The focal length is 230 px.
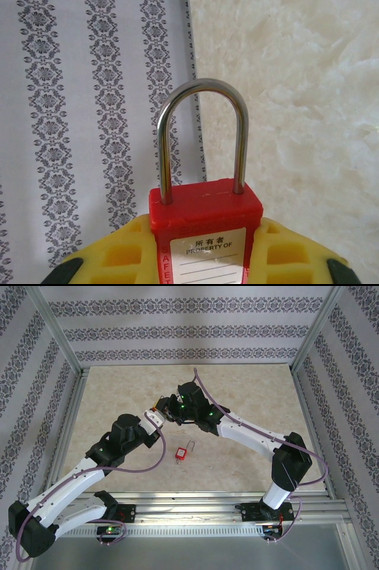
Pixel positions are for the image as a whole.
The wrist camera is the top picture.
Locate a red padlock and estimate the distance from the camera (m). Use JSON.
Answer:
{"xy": [207, 216], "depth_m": 0.075}

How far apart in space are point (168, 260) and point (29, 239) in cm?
56.4

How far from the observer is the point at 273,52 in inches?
13.95

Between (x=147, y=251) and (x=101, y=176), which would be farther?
(x=101, y=176)

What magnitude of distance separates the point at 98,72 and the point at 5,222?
38.1 centimetres

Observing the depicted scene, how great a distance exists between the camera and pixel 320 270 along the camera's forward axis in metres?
0.057

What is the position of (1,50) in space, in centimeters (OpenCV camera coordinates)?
(-38.8, -19.4, 47.7)

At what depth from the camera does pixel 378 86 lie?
23.7 centimetres

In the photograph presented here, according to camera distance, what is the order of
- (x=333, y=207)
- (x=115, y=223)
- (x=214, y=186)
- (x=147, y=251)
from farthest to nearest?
(x=115, y=223), (x=333, y=207), (x=214, y=186), (x=147, y=251)

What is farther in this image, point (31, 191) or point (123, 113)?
point (123, 113)

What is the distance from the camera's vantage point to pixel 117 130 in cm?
57.7

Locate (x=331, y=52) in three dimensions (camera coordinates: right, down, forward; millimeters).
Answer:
(170, -110, 275)

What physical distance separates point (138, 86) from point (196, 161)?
0.260 m

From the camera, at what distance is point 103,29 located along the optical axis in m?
0.564

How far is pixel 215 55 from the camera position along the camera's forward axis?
0.495 metres

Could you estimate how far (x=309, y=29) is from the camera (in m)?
0.297

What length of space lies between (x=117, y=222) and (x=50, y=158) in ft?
0.707

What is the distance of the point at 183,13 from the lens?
65.7 cm
